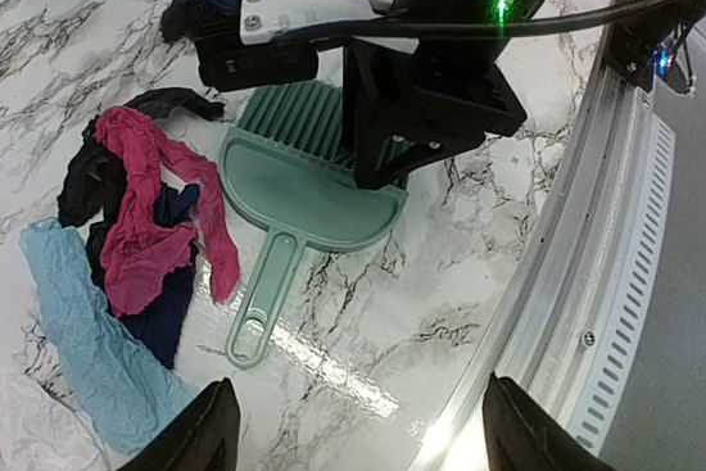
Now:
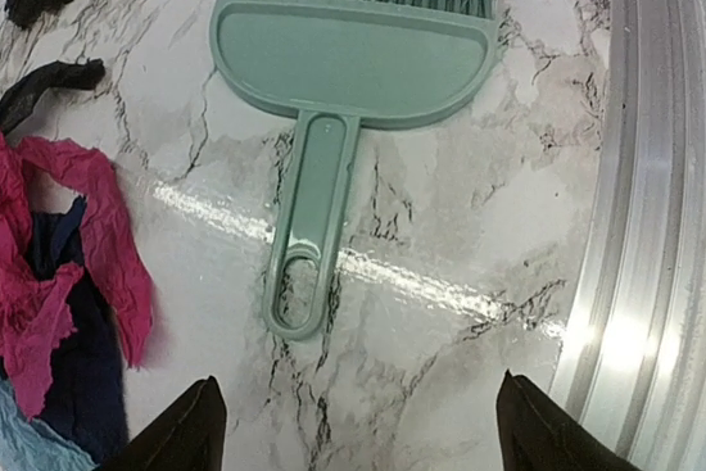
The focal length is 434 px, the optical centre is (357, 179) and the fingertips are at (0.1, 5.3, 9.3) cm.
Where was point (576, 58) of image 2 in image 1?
[521, 204]
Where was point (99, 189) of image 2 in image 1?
[210, 184]
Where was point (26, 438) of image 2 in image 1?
[111, 326]
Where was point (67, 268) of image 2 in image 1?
[189, 225]
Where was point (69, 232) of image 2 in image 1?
[187, 204]
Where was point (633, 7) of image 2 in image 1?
[570, 180]
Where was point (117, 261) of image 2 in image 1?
[216, 232]
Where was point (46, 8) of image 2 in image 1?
[188, 35]
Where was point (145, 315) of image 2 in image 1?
[232, 269]
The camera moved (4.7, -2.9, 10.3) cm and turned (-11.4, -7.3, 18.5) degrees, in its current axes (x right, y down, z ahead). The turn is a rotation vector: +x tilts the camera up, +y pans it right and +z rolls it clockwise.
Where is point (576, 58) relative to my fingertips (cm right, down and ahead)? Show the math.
Match in image 1: (521, 204)
Lens distortion: too large to triangulate
Estimated depth ≈ 16.8 cm
Right of the camera ≈ 9.6 cm
Down from the camera ≈ -5.3 cm
Offset = (right, down, depth) - fingertips = (9.6, -5.3, 16.8) - (0.1, 5.3, 9.3) = (9.5, -10.6, 7.5) cm
Is that point where the fingertips would close? no
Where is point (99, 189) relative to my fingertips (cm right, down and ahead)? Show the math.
Match in image 1: (210, 184)
Lens distortion: too large to triangulate
Estimated depth ≈ 14.8 cm
Right of the camera ≈ -10.0 cm
Down from the camera ≈ 0.4 cm
Offset = (right, down, depth) - fingertips = (-10.0, 0.4, 14.8) - (0.1, 5.3, 9.3) = (-10.1, -4.9, 5.5) cm
Is that point where the fingertips would close? no
